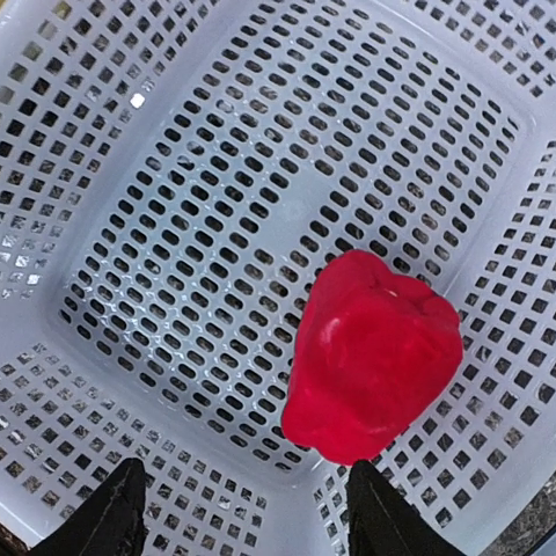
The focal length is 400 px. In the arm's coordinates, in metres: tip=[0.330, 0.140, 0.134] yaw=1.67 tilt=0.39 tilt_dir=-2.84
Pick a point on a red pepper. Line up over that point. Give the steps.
Red pepper: at (378, 350)
Going straight down, the gripper lands at: (265, 360)
Offset right in the image ≈ 0.044 m
Offset up in the image ≈ 0.022 m
Image right, in the arm's axes = (cos(yaw), sin(yaw)) = (cos(1.67), sin(1.67)) = (-0.099, 0.995)
Image up, in the arm's axes = (-sin(yaw), cos(yaw)) = (-0.995, -0.099)
Move = offset right × image right + offset up × image up = 0.044 × (-0.099, 0.995) + 0.022 × (-0.995, -0.099) = (-0.026, 0.042) m
Goal = tip + move = (0.330, 0.140) + (-0.026, 0.042) = (0.304, 0.182) m
Distance to move = √((-0.026)² + 0.042²) = 0.049 m
Lined up before moving (within 0.02 m)? 0.049 ≥ 0.02, so no
